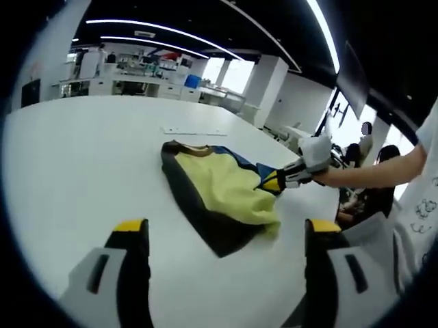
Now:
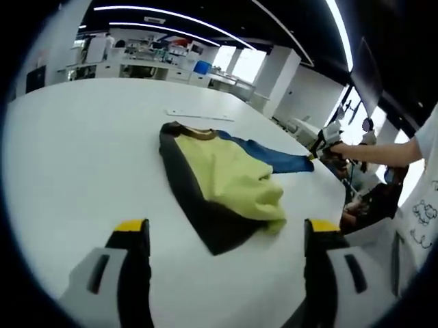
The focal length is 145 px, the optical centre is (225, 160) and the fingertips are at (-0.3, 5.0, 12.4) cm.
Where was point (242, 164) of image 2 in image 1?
[237, 176]
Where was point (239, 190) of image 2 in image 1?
[237, 200]
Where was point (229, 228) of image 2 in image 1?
[231, 233]
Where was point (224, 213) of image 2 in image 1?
[225, 220]
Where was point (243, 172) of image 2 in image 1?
[238, 183]
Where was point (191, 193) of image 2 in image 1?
[194, 205]
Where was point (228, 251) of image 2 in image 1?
[232, 253]
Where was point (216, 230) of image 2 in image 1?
[219, 236]
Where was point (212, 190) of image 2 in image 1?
[213, 202]
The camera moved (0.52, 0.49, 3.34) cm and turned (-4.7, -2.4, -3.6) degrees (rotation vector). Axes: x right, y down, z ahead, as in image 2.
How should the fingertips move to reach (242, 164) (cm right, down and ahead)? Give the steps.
Same point in image 1: (237, 176)
Lens distortion: small
Corrected for the turn = (237, 176) rotated by (4.7, 2.4, 3.6) degrees = (242, 165)
Disparity in y = 165 - 164 = 1 px, too small to triangulate
Estimated depth ~ 34.3 cm
Right of the camera = (x - centre x) * depth / focal length = (242 - 225) * 34.3 / 145 = 4.0 cm
Down from the camera = (y - centre y) * depth / focal length = (164 - 160) * 34.3 / 145 = 0.9 cm
Offset = (right, down, depth) - fingertips = (4.0, 0.9, 34.3) - (-0.3, 5.0, 12.4) = (4.3, -4.1, 21.9) cm
Would closing now pinch that exact spot? no
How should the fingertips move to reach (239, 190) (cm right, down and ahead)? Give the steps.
Same point in image 1: (237, 200)
Lens distortion: small
Corrected for the turn = (237, 200) rotated by (4.7, 2.4, 3.6) degrees = (241, 188)
Disparity in x = 241 - 239 = 2 px, too small to triangulate
Estimated depth ~ 20.9 cm
Right of the camera ~ 2.1 cm
Down from the camera ~ 4.5 cm
Offset = (right, down, depth) - fingertips = (2.1, 4.5, 20.9) - (-0.3, 5.0, 12.4) = (2.4, -0.5, 8.5) cm
Would closing now pinch that exact spot? no
